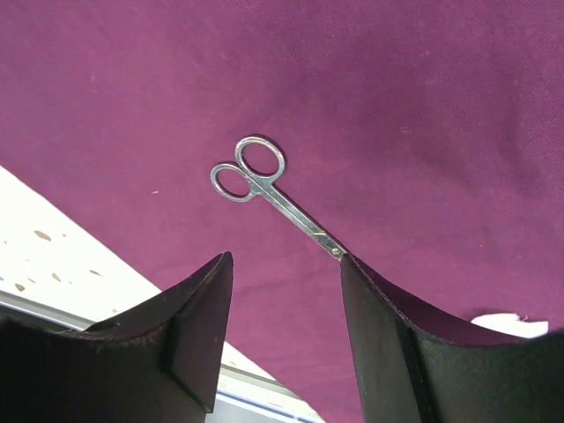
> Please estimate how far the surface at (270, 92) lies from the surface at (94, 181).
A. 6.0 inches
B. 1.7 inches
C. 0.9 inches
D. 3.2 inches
A. 6.0 inches
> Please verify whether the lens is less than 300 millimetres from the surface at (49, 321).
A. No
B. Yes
A. No
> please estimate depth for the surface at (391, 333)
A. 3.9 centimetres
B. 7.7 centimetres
B. 7.7 centimetres
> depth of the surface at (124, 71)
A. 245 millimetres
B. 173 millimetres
B. 173 millimetres
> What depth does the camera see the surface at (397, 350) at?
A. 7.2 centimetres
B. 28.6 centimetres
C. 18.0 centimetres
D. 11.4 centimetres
A. 7.2 centimetres
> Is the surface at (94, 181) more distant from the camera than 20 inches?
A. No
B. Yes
A. No
